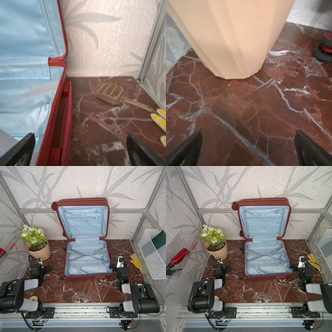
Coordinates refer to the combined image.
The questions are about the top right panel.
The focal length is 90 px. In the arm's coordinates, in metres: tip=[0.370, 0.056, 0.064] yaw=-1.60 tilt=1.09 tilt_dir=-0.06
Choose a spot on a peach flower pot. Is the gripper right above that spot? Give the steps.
Peach flower pot: at (231, 43)
Going straight down, the gripper lands at: (245, 141)
Error right in the picture ≈ -0.024 m
Error up in the picture ≈ 0.085 m
Picture right, in the arm's axes = (cos(yaw), sin(yaw)) = (cos(-1.60), sin(-1.60)) = (-0.029, -1.000)
Picture up, in the arm's axes = (-sin(yaw), cos(yaw)) = (1.000, -0.029)
Move = error right · picture right + error up · picture up = -0.024 · (-0.029, -1.000) + 0.085 · (1.000, -0.029) = (0.086, 0.022) m
Target = tip + move = (0.370, 0.056) + (0.086, 0.022) = (0.456, 0.078) m
Distance to move = √(0.086² + 0.022²) = 0.089 m
Lined up (within 0.02 m)? 0.089 ≥ 0.02, so no
